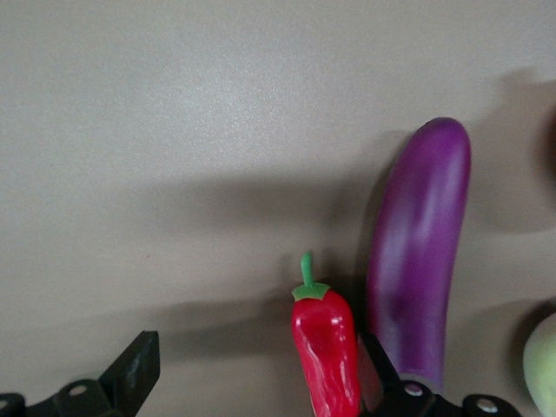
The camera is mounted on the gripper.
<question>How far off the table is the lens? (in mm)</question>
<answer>177</answer>
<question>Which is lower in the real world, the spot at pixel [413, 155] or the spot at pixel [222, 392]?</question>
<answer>spot at pixel [222, 392]</answer>
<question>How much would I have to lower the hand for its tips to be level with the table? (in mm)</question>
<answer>25</answer>
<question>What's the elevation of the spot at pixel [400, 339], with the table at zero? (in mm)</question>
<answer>35</answer>
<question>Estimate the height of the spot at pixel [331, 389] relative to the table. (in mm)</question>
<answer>27</answer>
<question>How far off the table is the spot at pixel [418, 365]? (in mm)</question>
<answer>37</answer>
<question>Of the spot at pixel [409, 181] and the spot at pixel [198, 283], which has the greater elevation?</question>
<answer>spot at pixel [409, 181]</answer>
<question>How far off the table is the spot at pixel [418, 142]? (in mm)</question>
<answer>23</answer>
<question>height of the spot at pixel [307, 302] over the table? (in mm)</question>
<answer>21</answer>
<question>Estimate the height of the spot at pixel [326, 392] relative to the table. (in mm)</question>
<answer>26</answer>
